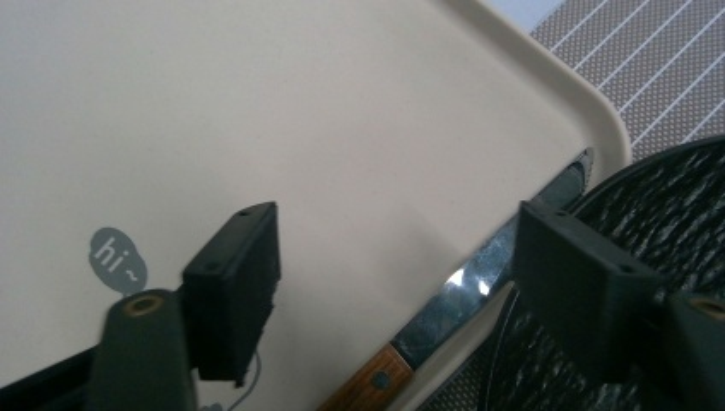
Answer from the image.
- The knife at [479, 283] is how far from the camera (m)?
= 0.136
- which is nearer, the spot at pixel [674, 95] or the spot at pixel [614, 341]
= spot at pixel [614, 341]
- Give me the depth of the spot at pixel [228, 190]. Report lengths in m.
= 0.152
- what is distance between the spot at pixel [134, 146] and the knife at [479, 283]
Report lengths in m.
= 0.153
